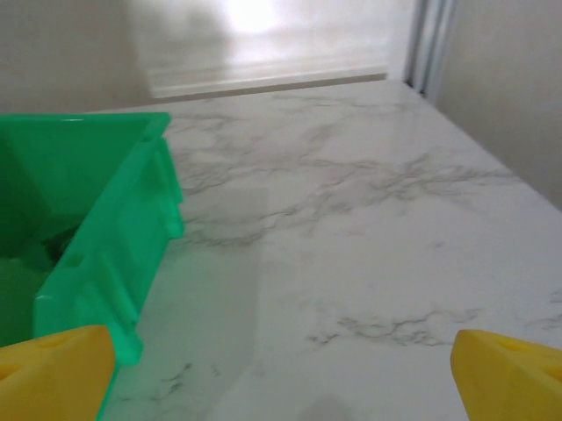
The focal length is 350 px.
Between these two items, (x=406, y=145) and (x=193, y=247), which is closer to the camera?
(x=193, y=247)

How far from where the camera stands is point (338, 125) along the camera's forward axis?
366 mm

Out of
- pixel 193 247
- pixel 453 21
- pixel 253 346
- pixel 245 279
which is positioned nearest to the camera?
pixel 253 346

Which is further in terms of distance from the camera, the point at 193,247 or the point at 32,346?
the point at 193,247

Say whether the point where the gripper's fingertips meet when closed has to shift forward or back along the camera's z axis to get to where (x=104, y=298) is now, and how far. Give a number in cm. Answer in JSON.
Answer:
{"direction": "forward", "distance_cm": 5.3}

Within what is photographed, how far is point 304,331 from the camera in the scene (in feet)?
0.614

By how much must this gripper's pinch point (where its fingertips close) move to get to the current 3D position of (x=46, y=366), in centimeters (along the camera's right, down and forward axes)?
(-4.8, -0.5, -2.4)

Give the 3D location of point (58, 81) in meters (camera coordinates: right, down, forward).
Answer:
(-0.271, -0.162, 0.417)

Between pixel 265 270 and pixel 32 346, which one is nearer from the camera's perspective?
pixel 32 346

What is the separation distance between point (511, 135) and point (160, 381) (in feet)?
1.241

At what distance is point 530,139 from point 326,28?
268 mm

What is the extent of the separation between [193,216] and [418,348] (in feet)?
0.578

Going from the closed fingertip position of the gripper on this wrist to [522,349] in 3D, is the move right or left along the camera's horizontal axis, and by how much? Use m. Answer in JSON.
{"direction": "right", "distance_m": 0.054}

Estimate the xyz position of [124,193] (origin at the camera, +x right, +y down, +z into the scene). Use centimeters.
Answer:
(-7.2, -0.9, 15.9)

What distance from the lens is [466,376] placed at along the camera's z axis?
0.087 metres

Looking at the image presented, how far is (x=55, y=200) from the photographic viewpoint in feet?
0.828

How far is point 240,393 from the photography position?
0.164m

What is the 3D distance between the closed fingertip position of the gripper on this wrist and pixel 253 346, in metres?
0.097

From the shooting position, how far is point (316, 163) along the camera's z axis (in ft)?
1.025

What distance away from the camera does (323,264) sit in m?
0.223

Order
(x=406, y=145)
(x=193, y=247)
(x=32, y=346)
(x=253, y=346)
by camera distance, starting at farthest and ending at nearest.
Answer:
(x=406, y=145), (x=193, y=247), (x=253, y=346), (x=32, y=346)

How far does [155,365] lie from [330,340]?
0.300ft

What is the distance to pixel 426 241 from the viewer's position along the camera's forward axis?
0.234 m

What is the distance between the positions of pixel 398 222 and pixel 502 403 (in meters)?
0.184

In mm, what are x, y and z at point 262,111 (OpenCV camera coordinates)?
(-22, -117, 399)

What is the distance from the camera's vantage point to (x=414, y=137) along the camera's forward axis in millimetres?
342

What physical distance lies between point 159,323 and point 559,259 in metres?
0.250
